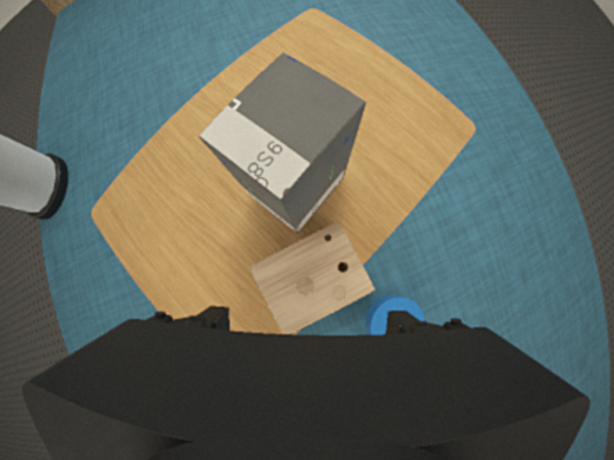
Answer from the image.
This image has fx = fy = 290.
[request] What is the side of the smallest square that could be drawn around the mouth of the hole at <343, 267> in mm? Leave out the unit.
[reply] 9
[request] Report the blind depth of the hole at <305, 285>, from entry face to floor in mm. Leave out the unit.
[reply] 5
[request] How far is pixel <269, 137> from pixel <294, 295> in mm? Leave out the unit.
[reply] 144
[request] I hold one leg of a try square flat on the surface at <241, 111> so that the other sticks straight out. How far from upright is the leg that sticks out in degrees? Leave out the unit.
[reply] 0
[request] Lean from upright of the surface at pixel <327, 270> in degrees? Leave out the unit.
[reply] 90
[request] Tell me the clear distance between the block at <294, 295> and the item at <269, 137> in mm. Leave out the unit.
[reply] 8
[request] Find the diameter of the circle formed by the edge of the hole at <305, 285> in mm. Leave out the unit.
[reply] 15
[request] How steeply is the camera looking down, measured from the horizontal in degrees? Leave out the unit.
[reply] 82
